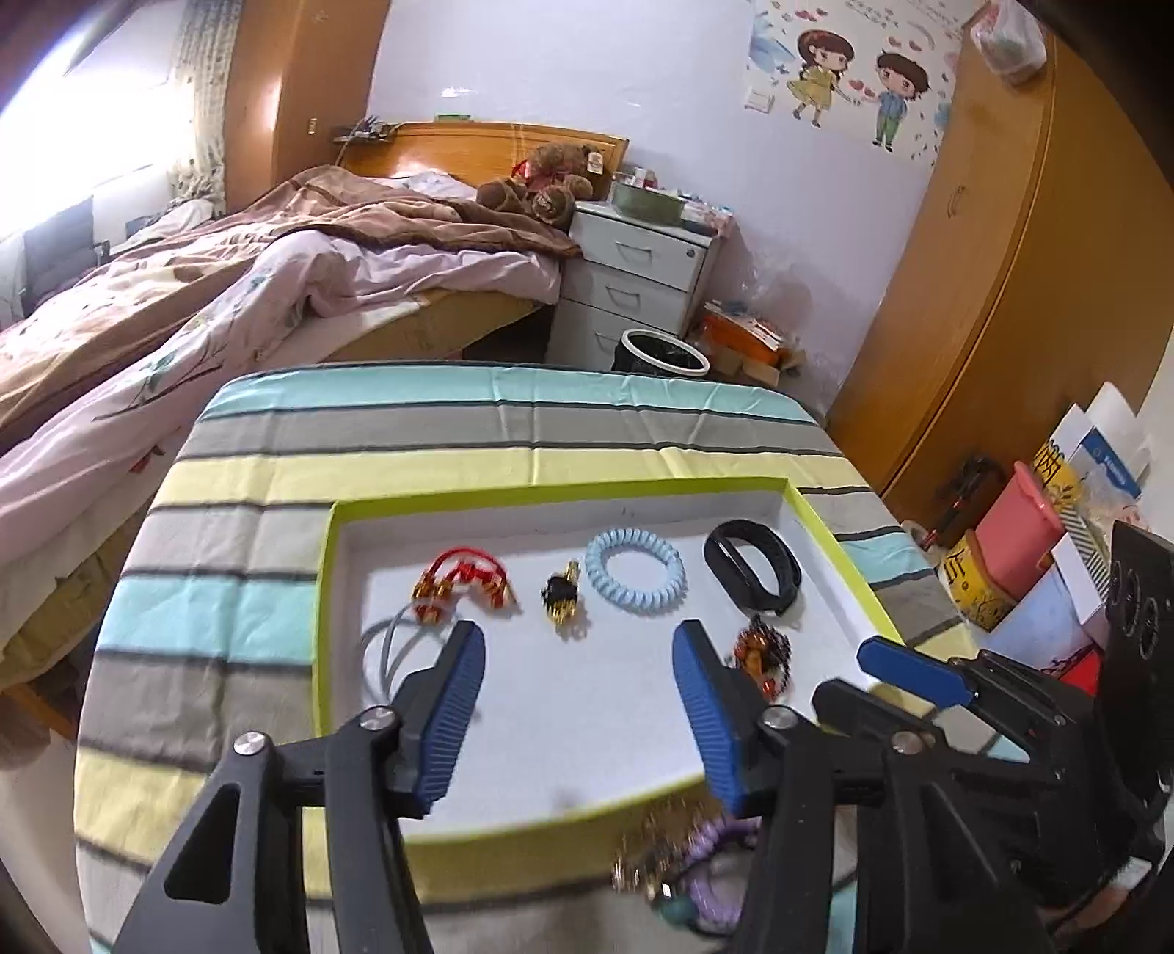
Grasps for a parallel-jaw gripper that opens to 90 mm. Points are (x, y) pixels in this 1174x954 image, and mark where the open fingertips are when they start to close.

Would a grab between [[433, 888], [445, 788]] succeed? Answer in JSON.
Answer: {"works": true}

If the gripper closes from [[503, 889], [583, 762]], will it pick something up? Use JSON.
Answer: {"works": true}

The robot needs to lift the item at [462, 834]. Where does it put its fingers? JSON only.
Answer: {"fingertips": [[547, 791], [566, 855]]}

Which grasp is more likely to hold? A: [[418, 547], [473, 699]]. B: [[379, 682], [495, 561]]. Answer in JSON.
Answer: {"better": "B", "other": "slips"}

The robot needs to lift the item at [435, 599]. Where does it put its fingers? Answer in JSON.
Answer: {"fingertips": [[469, 624], [506, 557]]}

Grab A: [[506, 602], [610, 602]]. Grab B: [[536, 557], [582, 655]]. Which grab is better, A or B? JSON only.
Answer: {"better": "B", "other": "blocked"}

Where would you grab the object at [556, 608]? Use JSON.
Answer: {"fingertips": [[552, 650], [564, 560]]}

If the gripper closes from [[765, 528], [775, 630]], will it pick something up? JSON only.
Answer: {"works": true}

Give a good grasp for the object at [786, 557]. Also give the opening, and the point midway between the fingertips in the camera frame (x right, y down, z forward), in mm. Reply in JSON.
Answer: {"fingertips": [[696, 527], [806, 611]], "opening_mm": 85, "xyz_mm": [101, 33, 254]}

